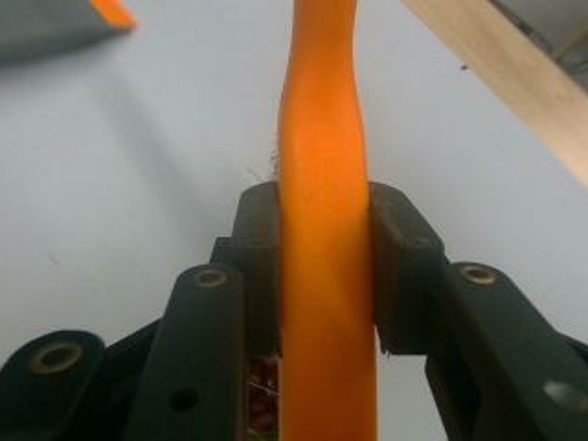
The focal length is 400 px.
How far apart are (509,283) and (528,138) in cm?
25.1

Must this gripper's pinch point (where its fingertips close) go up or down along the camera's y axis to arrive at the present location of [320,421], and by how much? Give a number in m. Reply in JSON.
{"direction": "down", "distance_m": 0.034}

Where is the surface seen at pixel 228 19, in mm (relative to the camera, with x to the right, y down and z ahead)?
(-43, -132, 261)

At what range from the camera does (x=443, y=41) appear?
317mm

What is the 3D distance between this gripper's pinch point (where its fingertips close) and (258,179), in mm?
118

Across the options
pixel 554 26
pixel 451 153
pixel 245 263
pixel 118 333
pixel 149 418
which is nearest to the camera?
pixel 149 418

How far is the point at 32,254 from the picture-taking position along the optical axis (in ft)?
0.615

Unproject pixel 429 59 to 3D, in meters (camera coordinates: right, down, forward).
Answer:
(0.096, -0.115, 0.284)

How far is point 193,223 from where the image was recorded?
20.8cm

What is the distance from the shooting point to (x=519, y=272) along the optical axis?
23.6 cm

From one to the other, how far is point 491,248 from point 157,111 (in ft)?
0.695

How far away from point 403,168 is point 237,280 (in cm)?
19.5

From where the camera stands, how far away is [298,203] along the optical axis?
0.086 meters

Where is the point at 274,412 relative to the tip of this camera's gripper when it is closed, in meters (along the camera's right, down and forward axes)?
(-0.016, 0.080, 0.067)

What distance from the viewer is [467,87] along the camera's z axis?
0.282 m

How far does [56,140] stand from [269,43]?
5.58 inches

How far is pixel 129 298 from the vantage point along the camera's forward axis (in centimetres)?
18.9

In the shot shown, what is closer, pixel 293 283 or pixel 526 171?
pixel 293 283

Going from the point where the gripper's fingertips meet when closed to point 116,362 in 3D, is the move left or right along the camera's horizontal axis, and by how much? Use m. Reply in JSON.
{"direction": "left", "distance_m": 0.036}

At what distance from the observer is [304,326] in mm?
86

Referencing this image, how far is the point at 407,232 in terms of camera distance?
3.13 inches

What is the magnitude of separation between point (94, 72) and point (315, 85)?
0.196m

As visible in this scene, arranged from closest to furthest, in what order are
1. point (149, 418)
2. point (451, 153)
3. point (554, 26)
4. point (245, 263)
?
point (149, 418) < point (245, 263) < point (451, 153) < point (554, 26)

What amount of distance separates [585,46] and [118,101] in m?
1.499

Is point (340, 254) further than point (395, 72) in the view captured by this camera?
No

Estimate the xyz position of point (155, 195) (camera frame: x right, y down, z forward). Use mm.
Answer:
(-73, -13, 209)

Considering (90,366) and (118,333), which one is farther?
(118,333)
